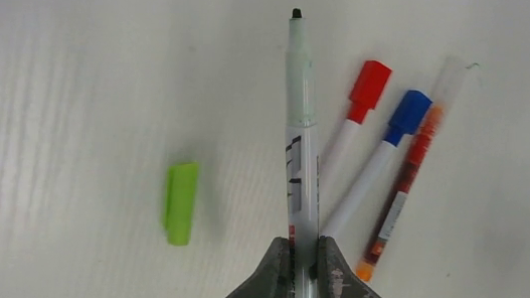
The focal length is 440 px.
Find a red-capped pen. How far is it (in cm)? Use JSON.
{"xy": [355, 115], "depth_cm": 23.3}
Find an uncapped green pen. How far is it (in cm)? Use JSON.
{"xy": [304, 140], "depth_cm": 12.9}
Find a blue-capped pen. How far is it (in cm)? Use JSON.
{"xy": [380, 160], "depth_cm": 24.4}
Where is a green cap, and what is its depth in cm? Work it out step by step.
Pixel: (180, 202)
Edge pixels: (175, 245), (183, 163)
Span in pixels = √((183 - 175)² + (245 - 163)²) = 82 px
Real span ≈ 4.0 cm
Depth = focal length × real span / span in pixels = 440 × 4.0 / 82 = 21.5 cm
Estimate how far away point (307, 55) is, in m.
0.12
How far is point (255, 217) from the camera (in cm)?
23.2
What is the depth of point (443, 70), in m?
0.26
